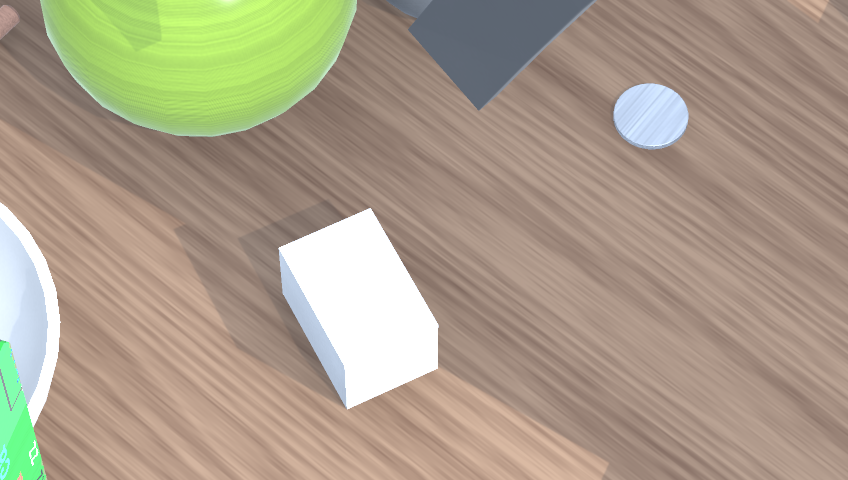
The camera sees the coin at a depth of 76 cm.
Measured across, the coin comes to 2 cm.
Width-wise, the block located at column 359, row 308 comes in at 3 cm.
